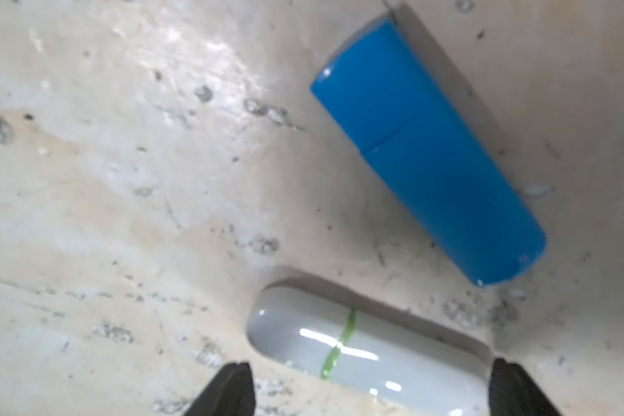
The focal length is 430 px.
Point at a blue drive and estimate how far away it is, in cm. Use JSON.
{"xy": [374, 89], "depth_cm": 6.8}
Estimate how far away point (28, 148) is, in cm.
8.4
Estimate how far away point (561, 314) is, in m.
0.096
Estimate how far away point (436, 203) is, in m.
0.076
